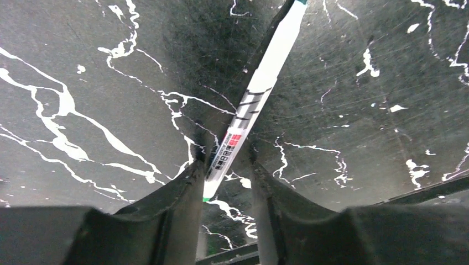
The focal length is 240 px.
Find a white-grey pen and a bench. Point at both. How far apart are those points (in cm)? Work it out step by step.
White-grey pen: pixel (260, 88), depth: about 10.4 cm
Bench: pixel (99, 66), depth: about 10.1 cm
Difference across the image: about 6.9 cm
Depth difference = 10.4 - 10.1 = 0.3 cm
Distance = sqrt(difference across the image^2 + depth difference^2) = sqrt(6.9^2 + 0.3^2) = 6.9 cm
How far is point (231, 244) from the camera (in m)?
0.242
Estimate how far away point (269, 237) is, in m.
0.081
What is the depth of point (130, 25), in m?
0.089
